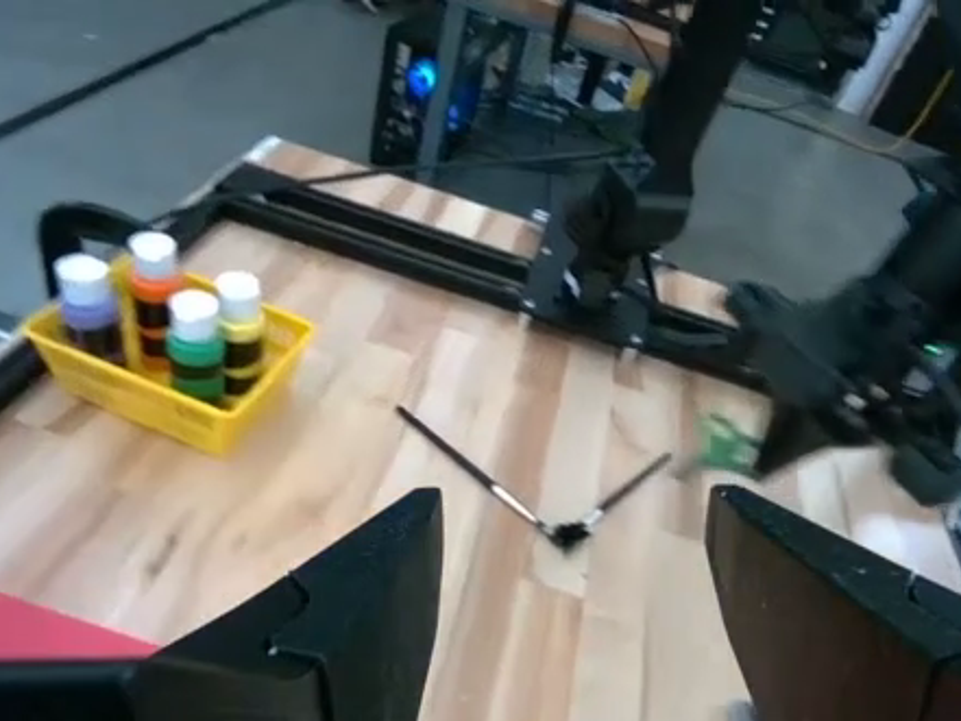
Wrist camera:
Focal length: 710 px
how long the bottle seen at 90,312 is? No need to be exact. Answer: 0.06 meters
